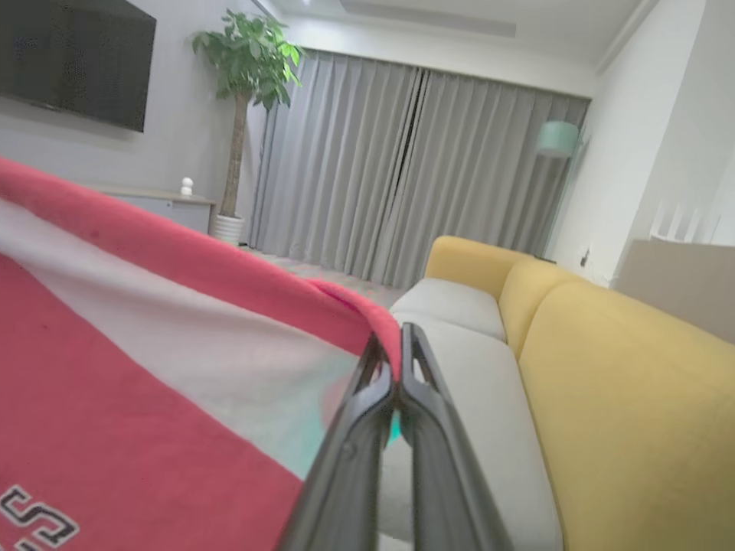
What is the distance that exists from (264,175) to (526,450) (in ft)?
12.74

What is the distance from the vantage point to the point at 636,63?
7.021 ft

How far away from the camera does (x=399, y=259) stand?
379.3 cm

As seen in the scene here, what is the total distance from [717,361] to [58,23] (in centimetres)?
295.9

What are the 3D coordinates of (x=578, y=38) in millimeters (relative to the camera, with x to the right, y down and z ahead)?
(1605, -1807, 2858)

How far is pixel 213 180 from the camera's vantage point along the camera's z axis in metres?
3.47

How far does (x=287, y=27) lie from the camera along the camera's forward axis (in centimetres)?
377.7

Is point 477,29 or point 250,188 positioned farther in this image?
point 250,188

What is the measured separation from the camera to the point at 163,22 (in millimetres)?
2671

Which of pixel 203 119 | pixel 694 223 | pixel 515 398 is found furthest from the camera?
pixel 203 119

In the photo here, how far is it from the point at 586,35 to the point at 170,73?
303.3 cm

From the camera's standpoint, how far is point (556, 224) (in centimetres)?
327.3

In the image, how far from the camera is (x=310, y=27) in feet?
12.34

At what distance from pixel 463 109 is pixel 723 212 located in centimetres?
253.1

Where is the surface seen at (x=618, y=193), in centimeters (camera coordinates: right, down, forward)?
(126.3, -41.7, 184.0)

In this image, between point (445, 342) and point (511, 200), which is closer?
point (445, 342)

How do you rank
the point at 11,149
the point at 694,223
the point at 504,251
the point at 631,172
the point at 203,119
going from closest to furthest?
the point at 694,223 → the point at 631,172 → the point at 11,149 → the point at 504,251 → the point at 203,119

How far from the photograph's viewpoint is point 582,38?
284.5 cm

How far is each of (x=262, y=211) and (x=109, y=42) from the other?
1.98 meters

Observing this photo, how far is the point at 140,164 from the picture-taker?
276.7 cm

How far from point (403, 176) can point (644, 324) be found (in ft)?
10.38

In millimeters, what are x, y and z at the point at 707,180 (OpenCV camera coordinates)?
(1383, -395, 1445)

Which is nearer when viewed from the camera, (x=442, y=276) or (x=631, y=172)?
(x=631, y=172)
